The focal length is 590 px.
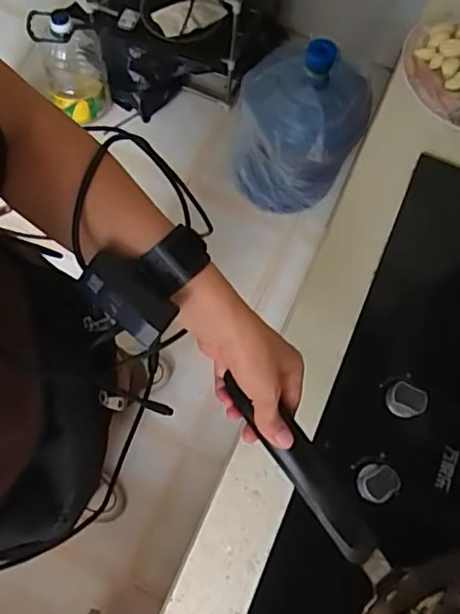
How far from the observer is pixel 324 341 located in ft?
2.26

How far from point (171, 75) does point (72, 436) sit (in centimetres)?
123.1

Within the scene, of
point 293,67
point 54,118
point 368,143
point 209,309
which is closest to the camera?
point 54,118

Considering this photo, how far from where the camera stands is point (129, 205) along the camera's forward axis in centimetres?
41.7

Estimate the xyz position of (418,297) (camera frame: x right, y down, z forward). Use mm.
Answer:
(278, -16, 897)

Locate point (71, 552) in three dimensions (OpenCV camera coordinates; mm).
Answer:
(-345, 527, 1290)

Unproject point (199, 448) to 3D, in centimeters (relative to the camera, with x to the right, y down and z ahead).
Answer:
(-7.5, 32.9, 140.6)

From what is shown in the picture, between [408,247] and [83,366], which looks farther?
[408,247]

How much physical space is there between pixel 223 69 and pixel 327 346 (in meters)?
1.07

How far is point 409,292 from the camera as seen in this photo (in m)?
0.91

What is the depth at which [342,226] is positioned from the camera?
802mm

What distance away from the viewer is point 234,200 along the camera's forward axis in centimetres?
165.6

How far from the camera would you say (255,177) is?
1.44m

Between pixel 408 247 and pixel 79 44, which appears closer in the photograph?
pixel 408 247

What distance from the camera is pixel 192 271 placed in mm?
428

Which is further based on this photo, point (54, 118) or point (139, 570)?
point (139, 570)

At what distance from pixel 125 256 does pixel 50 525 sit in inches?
9.70

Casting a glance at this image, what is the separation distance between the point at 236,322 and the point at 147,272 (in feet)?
0.26

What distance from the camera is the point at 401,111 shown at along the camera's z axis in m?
0.81

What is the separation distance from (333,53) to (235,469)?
2.901ft

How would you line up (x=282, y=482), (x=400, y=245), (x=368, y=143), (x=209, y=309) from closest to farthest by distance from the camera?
(x=209, y=309)
(x=282, y=482)
(x=368, y=143)
(x=400, y=245)

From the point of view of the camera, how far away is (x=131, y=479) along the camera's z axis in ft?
4.36

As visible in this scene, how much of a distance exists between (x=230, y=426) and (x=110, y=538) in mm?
357
